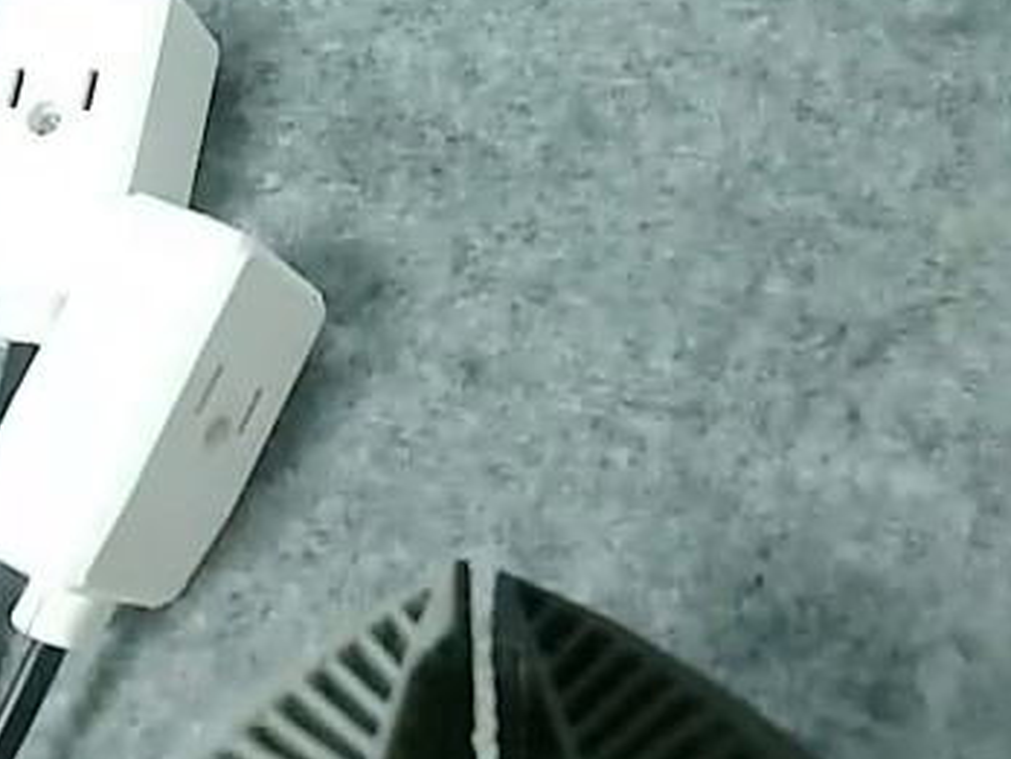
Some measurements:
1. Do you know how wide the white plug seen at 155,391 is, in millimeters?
32 millimeters
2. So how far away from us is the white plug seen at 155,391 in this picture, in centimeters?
16.1 centimeters
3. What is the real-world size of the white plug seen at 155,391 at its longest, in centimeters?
5.7 centimeters
